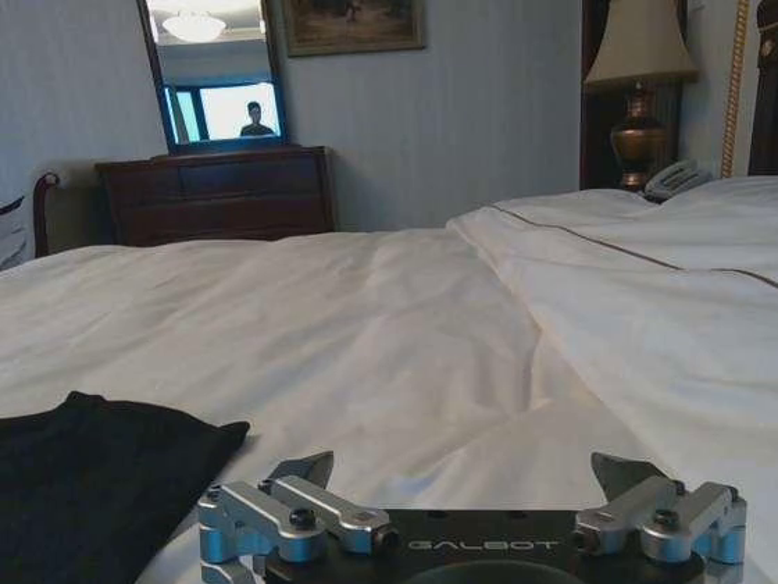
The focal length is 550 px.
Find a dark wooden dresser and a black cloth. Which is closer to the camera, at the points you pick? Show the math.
Dark wooden dresser: at (267, 195), depth: about 286.5 cm
Black cloth: at (100, 476), depth: about 39.5 cm
Comparison: 39.5 < 286.5
Closer: black cloth
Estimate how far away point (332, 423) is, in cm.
47.2
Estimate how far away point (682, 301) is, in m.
0.457
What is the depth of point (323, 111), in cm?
322.5
